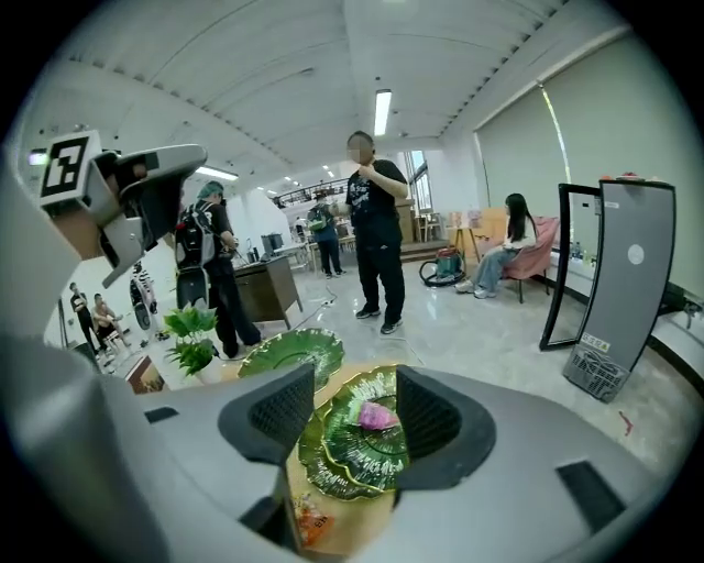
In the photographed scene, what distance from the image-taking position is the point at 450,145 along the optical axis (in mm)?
2721

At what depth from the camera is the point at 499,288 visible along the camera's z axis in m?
1.68

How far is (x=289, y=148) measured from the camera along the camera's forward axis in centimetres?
281.1

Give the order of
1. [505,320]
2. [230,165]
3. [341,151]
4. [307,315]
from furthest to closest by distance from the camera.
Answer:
[341,151] > [230,165] > [307,315] > [505,320]

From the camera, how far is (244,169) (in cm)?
302.9

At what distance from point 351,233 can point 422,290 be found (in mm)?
2531

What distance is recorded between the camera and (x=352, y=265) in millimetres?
4178

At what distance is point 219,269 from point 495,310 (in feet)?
8.11

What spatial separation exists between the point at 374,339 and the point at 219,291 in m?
1.37

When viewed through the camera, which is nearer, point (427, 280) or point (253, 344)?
point (253, 344)

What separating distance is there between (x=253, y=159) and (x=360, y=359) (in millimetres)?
4216

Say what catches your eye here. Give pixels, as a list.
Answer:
- dish (339, 454)
- packet (306, 518)

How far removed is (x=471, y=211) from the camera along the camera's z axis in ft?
6.47

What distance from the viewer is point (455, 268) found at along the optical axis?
2185mm

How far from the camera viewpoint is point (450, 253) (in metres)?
2.13

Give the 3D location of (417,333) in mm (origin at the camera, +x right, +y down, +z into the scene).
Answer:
(531, 417, 1327)

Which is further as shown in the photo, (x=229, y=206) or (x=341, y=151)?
(x=229, y=206)

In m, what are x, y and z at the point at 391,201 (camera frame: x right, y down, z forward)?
(0.255, -0.574, 1.076)
